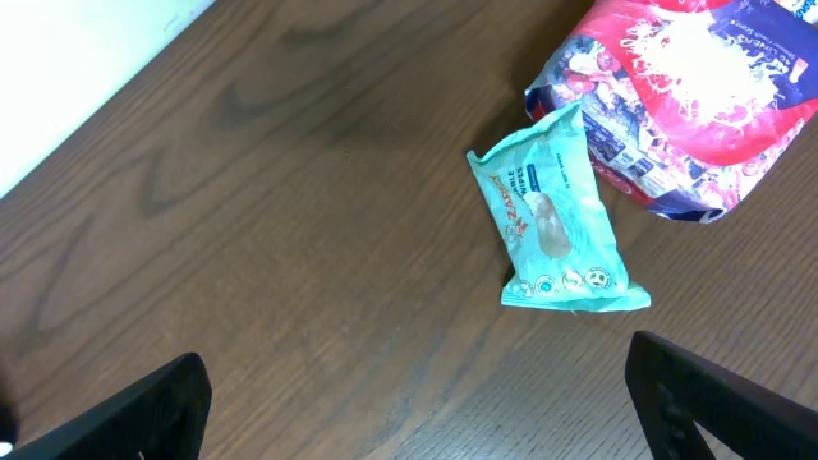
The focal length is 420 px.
(1) Along the approach axis only, how far from the fingertips to the teal packet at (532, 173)?
[A] 0.333 meters
[B] 0.089 meters
[C] 0.645 meters
[D] 0.172 meters
Solution: [D] 0.172 meters
(2) Should you shift left or right to be lined up with the teal packet?
[A] right
[B] left
Solution: [A] right
